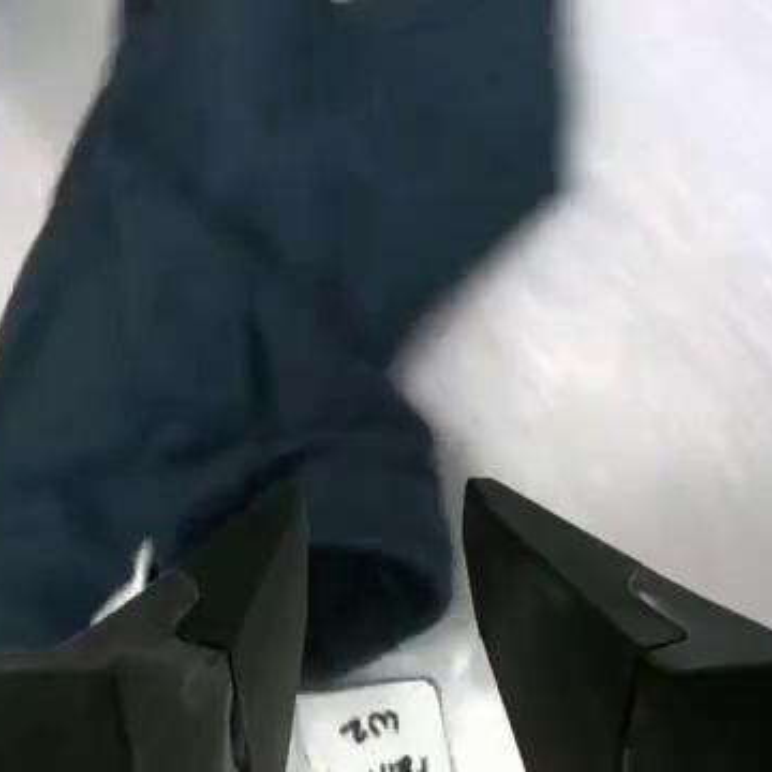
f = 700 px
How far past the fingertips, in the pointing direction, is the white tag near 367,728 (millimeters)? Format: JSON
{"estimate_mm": 60}

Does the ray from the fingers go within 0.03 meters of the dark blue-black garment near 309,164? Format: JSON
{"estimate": false}

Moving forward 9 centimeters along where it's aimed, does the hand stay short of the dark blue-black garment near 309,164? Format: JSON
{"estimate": true}

